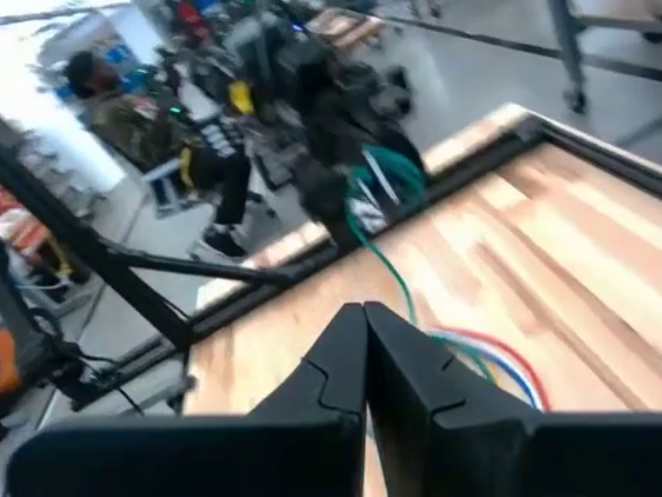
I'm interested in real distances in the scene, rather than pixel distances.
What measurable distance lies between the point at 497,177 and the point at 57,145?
5.35m

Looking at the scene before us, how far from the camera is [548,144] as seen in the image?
2.397 ft

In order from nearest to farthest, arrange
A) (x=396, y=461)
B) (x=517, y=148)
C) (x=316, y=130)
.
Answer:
(x=396, y=461)
(x=316, y=130)
(x=517, y=148)

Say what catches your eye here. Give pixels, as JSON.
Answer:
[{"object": "cord", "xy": [377, 187]}, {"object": "wires", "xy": [504, 363]}]

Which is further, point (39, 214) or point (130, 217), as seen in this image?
point (130, 217)

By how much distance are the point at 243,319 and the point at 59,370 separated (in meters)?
0.35

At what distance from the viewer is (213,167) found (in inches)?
91.37

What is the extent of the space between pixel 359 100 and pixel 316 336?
1.226 ft

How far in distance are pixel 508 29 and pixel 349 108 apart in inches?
135.82

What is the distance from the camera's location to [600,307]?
1.567 ft

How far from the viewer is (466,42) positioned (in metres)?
3.52

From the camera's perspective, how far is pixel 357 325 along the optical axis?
0.09m

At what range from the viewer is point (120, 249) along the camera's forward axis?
2.342 feet

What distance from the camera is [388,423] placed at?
3.08 inches

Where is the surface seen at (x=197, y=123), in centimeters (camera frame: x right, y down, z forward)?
(-69.1, -64.7, 227.7)

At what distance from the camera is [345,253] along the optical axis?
0.79 metres

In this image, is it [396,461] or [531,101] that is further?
[531,101]

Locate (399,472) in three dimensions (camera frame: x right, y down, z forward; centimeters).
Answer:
(1.1, 3.6, 7.3)
